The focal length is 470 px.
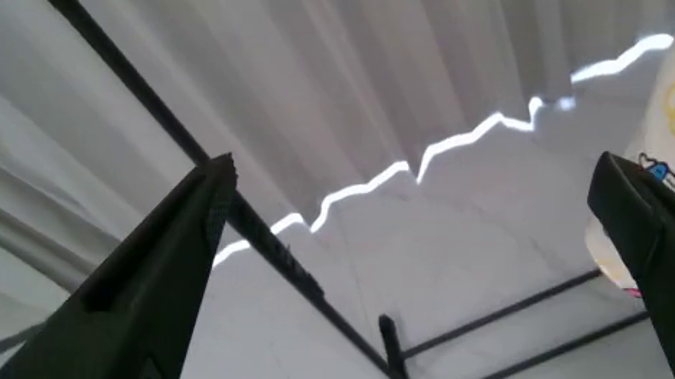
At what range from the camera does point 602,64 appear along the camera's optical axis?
1.554 meters

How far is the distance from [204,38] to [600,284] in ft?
3.932

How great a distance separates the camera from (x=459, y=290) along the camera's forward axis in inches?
50.22

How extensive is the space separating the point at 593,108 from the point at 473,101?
0.395 metres

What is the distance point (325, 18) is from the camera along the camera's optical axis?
1.292 meters

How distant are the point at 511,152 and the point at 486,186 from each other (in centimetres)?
15.8

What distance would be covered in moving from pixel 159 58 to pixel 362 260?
2.717ft

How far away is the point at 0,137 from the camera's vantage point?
1.302 metres

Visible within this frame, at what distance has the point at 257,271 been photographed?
1652 mm

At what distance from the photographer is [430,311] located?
1.273m

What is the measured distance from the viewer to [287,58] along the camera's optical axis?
53.16 inches

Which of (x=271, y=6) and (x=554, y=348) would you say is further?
(x=271, y=6)

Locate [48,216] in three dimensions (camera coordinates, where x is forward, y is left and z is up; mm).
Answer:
(1507, 885, -84)

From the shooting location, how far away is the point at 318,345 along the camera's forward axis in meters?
1.363

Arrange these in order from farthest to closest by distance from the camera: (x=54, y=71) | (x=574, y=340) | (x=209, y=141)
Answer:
(x=209, y=141), (x=54, y=71), (x=574, y=340)

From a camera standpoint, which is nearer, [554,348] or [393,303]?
[554,348]

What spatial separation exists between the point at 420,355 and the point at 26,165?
119.8cm

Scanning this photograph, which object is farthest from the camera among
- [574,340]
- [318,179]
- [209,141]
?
[318,179]

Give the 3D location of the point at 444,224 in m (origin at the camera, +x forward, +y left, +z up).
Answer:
(1.446, -0.336, -0.109)

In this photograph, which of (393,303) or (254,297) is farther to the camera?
(254,297)

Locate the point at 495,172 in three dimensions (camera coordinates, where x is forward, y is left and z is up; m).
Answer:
(1.490, -0.514, 0.055)

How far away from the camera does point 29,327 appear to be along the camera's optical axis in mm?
1835

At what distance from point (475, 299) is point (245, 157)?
0.816 m
